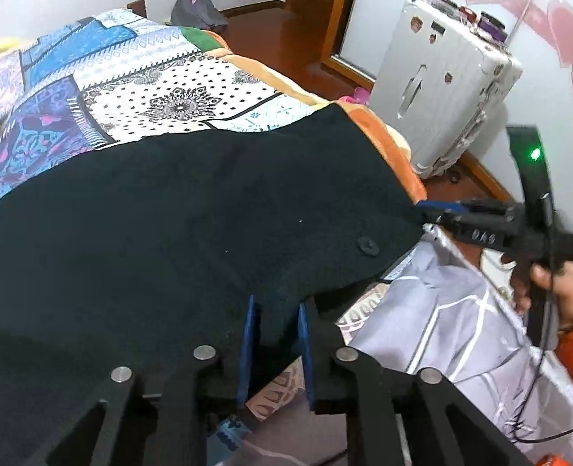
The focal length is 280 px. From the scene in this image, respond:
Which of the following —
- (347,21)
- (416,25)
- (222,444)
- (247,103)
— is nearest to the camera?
(222,444)

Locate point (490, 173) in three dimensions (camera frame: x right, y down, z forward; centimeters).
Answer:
(95.6, -27.5, 100.3)

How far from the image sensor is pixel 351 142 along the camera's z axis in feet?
0.891

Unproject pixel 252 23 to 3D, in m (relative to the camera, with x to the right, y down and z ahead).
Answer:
(-0.231, -1.500, 1.538)

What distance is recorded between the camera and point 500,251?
0.548 ft

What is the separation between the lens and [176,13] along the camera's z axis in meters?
1.174

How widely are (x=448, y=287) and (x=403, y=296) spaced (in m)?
0.047

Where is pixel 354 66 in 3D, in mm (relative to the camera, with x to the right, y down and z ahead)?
(352, -846, 1189)

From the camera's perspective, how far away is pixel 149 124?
261 millimetres

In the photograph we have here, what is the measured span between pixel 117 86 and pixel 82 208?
301 millimetres

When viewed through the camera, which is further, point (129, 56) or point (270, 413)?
point (129, 56)

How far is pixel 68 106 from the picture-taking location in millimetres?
275

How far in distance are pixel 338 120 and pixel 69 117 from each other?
364 millimetres

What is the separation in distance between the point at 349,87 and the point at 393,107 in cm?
49.3

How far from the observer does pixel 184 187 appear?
16.8 cm

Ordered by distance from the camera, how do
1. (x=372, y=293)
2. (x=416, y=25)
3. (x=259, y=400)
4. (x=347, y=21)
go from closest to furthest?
(x=259, y=400), (x=372, y=293), (x=416, y=25), (x=347, y=21)

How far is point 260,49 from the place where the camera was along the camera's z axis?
1340 millimetres

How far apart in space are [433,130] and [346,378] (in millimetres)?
884

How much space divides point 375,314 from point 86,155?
23.7 centimetres

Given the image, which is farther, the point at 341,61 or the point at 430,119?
the point at 341,61

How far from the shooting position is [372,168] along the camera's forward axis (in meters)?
0.259

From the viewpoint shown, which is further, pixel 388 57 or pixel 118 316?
pixel 388 57

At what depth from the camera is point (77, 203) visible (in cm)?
13.8
